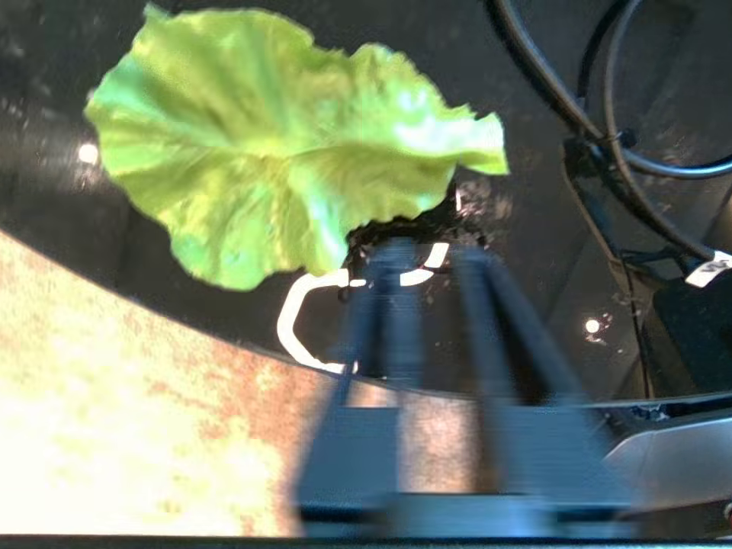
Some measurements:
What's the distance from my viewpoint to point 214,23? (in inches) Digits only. 8
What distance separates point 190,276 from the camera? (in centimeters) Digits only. 24
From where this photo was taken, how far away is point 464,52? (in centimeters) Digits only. 21
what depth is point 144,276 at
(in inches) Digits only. 9
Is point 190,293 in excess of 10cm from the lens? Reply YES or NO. YES.
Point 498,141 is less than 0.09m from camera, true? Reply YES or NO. NO.
